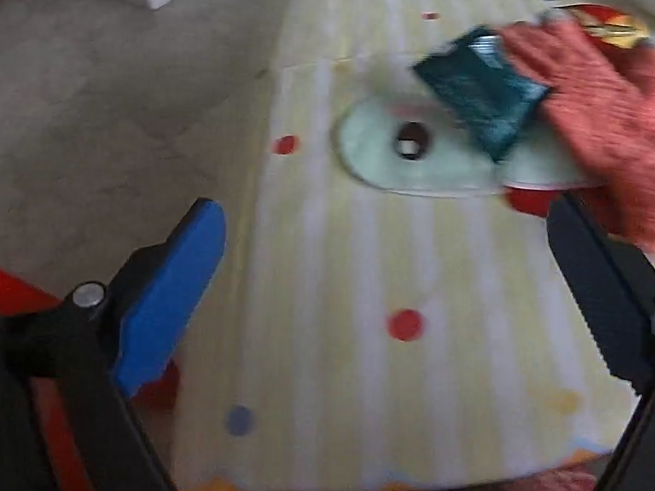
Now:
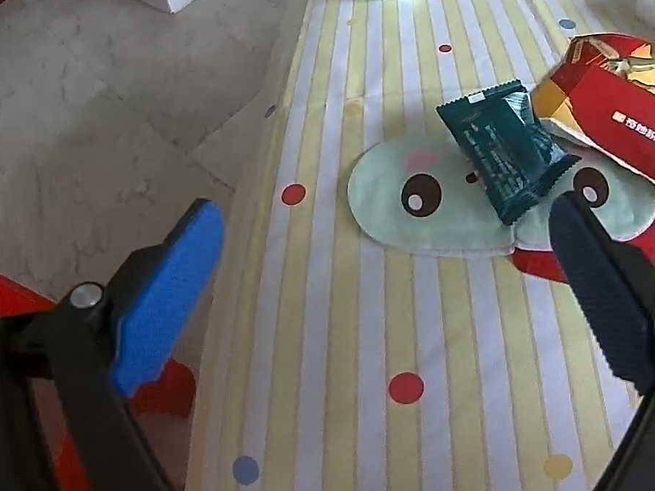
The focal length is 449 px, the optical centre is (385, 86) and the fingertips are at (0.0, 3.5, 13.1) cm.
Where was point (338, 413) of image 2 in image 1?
[336, 352]
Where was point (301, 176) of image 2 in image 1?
[293, 129]
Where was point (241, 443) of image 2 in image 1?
[235, 393]
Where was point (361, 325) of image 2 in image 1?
[357, 264]
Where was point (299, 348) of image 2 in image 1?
[294, 289]
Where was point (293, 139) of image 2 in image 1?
[284, 96]
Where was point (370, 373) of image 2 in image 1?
[368, 311]
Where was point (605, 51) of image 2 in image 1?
[584, 19]
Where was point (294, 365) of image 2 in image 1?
[289, 307]
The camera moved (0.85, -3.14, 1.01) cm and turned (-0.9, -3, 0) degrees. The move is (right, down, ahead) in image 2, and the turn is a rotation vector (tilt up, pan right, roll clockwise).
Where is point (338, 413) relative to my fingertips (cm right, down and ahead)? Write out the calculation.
Same point in image 1: (336, 352)
Lens distortion: too large to triangulate
Depth ≈ 15.3 cm
Right of the camera ≈ -2.0 cm
Down from the camera ≈ 13.9 cm
From the fingertips = (right, down, depth) - fingertips = (-2.0, 13.9, 15.3) - (0.0, 3.5, 13.1) = (-2.0, 10.4, 2.2) cm
Between the fingers? no
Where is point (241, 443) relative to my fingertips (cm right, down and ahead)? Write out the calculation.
Same point in image 1: (235, 393)
Lens distortion: too large to triangulate
Depth ≈ 14.3 cm
Right of the camera ≈ -6.3 cm
Down from the camera ≈ 15.7 cm
From the fingertips = (right, down, depth) - fingertips = (-6.3, 15.7, 14.3) - (0.0, 3.5, 13.1) = (-6.3, 12.2, 1.2) cm
Between the fingers? no
